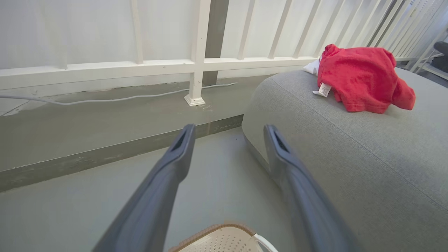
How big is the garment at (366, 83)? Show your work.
Physical span ~ 14.3 cm
Endpoints: (364, 110), (369, 47)
Apparent span = sqrt((369 - 364)**2 + (110 - 47)**2) = 63 px
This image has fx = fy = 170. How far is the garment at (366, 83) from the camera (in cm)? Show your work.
Distance from the camera = focal length * physical span / apparent span = 170 * 14.3 / 63 = 38.6 cm
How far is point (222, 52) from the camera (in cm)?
94.8
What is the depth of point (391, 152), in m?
0.304
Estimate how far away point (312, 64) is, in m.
0.509
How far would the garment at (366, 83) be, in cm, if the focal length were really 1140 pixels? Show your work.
Distance from the camera = focal length * physical span / apparent span = 1140 * 14.3 / 63 = 258.8 cm
